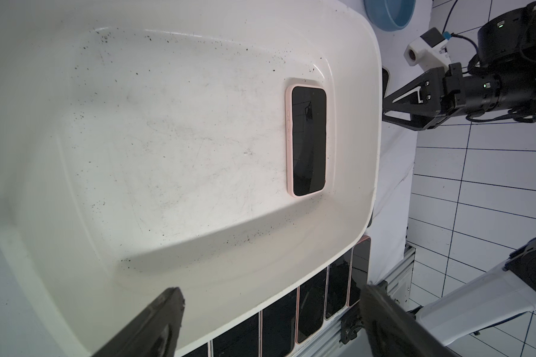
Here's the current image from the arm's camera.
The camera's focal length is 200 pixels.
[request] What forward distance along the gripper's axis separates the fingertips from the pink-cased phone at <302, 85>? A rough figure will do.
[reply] 0.24 m
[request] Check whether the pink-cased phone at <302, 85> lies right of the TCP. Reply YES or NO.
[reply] YES
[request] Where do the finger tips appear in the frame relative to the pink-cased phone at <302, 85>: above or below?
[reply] below
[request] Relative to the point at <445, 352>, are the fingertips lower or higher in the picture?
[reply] higher
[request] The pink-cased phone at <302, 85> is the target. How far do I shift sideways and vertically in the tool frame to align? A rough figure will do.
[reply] right 0.05 m, up 0.07 m
